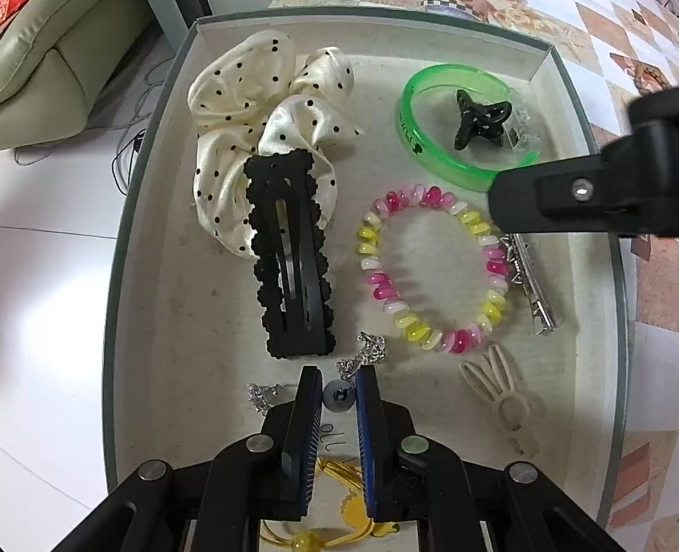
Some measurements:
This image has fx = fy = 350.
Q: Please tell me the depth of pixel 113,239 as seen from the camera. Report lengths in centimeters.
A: Around 76.6cm.
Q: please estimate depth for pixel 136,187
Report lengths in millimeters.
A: I'd say 129mm.
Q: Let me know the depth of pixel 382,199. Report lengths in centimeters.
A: 14.9cm from the camera.
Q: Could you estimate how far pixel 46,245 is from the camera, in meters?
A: Approximately 0.769m.
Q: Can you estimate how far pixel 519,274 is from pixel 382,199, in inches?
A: Estimated: 2.8in.
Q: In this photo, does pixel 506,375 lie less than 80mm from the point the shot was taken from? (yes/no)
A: No.
